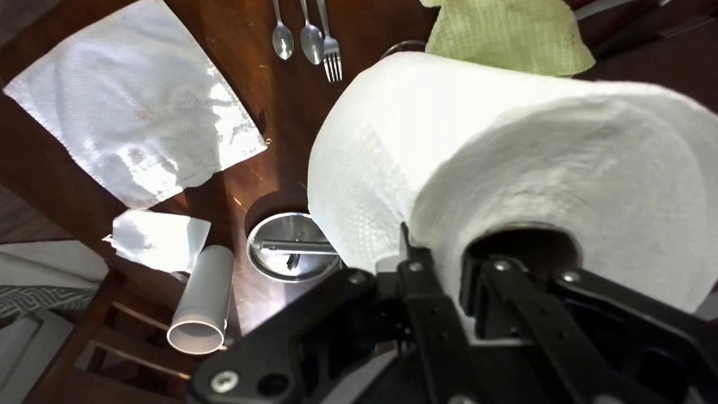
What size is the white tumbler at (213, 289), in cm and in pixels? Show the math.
Physical size ≈ 20.2 cm
Opposite edges: (189, 354), (229, 249)
Size in the image = sqrt((229 - 189)^2 + (354 - 249)^2) = 112 px
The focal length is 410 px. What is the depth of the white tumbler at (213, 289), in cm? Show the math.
Distance from the camera = focal length * physical size / size in the image = 410 * 20.2 / 112 = 73.9 cm
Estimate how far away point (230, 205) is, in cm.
76.6
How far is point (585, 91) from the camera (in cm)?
11.7
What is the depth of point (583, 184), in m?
0.137
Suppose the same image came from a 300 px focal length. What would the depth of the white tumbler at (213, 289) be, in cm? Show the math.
Distance from the camera = focal length * physical size / size in the image = 300 * 20.2 / 112 = 54.1 cm
